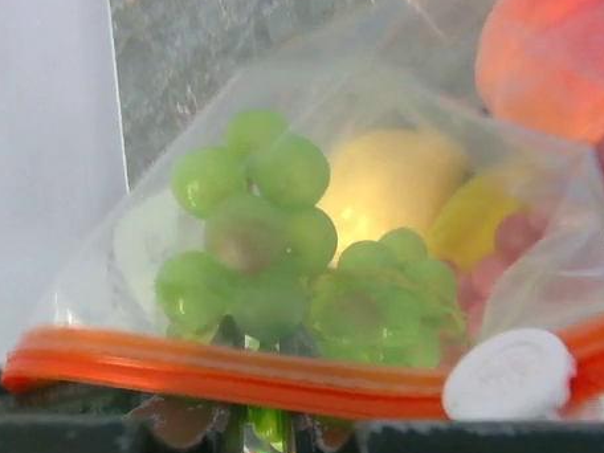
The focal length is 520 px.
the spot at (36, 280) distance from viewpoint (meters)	0.637
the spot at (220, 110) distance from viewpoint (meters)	0.426
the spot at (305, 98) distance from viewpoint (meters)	0.364
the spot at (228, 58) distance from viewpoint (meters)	0.419
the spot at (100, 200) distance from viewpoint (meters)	0.671
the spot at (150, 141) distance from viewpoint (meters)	0.543
